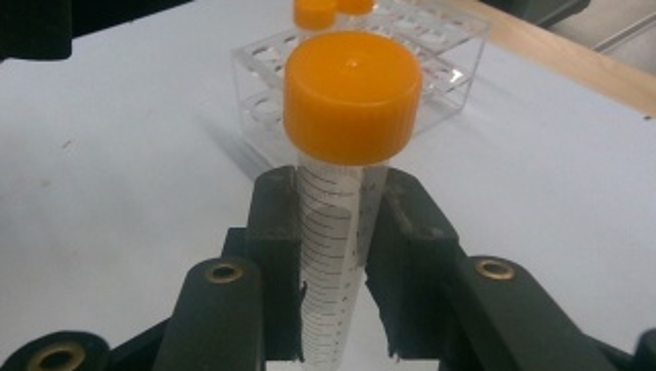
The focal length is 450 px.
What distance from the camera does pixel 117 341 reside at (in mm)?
219

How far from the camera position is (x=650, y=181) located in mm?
312

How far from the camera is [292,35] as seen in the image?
11.82 inches

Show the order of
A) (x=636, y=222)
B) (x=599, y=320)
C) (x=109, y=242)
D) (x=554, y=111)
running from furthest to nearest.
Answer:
(x=554, y=111) > (x=636, y=222) > (x=109, y=242) > (x=599, y=320)

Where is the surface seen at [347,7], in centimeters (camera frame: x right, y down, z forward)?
(0.9, -8.8, 22.7)

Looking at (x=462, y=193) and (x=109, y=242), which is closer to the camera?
(x=109, y=242)

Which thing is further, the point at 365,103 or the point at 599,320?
the point at 599,320

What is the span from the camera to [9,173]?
298 mm

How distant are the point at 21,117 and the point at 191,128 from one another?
0.453 feet

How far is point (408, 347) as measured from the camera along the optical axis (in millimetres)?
82

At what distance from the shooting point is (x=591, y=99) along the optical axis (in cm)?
37.5

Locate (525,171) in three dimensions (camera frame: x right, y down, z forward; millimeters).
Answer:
(136, -9, 316)

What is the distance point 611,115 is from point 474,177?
14.0 cm

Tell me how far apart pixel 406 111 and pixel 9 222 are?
0.30 m

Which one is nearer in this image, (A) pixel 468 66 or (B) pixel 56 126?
(B) pixel 56 126

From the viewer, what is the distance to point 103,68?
389 mm

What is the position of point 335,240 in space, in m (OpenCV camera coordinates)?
(0.001, 0.011, 0.088)

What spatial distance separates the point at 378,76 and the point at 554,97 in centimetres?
36.0

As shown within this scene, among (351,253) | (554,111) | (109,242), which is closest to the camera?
(351,253)

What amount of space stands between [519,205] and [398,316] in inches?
9.42

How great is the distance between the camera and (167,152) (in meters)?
0.32

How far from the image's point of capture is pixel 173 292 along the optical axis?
0.789 feet
